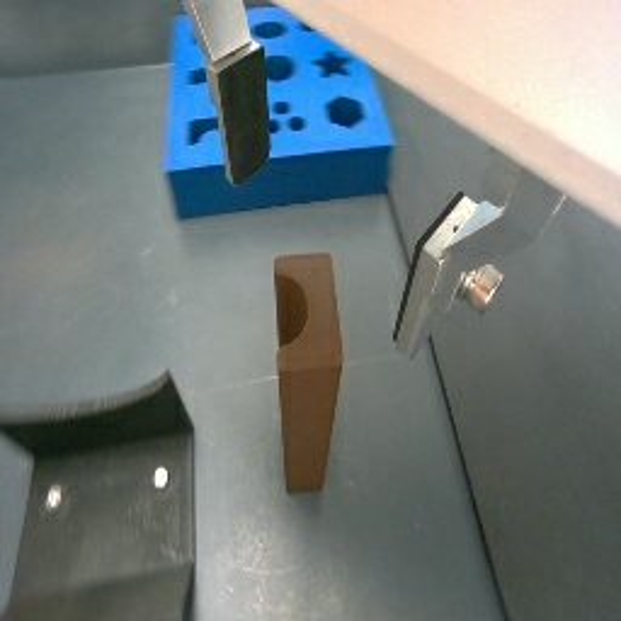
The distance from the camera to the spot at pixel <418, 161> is 39 centimeters.
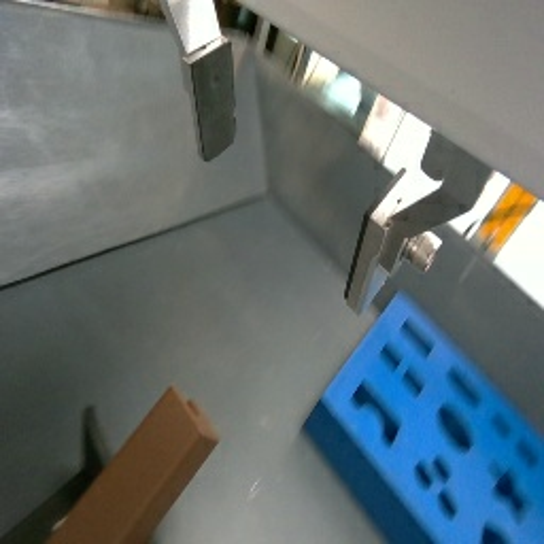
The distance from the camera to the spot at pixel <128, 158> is 42 centimeters.
